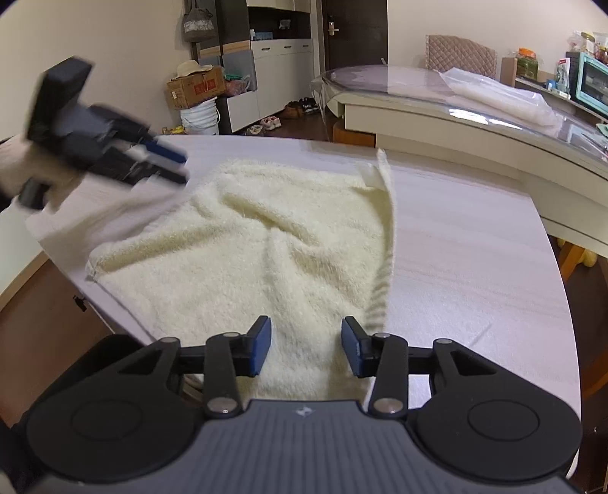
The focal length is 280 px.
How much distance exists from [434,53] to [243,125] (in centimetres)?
163.2

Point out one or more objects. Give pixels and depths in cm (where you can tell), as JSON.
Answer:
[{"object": "cream towel", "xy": [265, 243], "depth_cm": 23.8}, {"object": "teal oven", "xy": [592, 83]}, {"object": "white table", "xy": [475, 273], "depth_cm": 20.0}]

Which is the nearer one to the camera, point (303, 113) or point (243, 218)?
point (243, 218)

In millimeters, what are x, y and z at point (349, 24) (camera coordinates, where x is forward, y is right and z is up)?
(2361, 509, 2647)

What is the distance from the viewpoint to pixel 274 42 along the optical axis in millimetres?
2095

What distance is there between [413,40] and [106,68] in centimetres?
195.3

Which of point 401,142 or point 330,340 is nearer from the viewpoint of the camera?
point 330,340

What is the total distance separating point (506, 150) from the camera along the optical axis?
0.30 metres

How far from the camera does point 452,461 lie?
3.7cm

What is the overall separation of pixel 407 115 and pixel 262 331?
14.10 inches

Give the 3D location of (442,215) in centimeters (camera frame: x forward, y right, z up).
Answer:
(26.2, 14.1, 4.3)

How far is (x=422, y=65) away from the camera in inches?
51.40

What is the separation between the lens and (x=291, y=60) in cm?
240.1

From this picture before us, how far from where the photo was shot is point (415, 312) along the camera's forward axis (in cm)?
17.9

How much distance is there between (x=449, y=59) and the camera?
111.6 cm

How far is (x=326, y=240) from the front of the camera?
232 millimetres

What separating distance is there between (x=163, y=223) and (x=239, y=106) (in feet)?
7.21

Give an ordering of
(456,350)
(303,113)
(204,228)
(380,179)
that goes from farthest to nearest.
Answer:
(303,113) > (380,179) > (204,228) > (456,350)
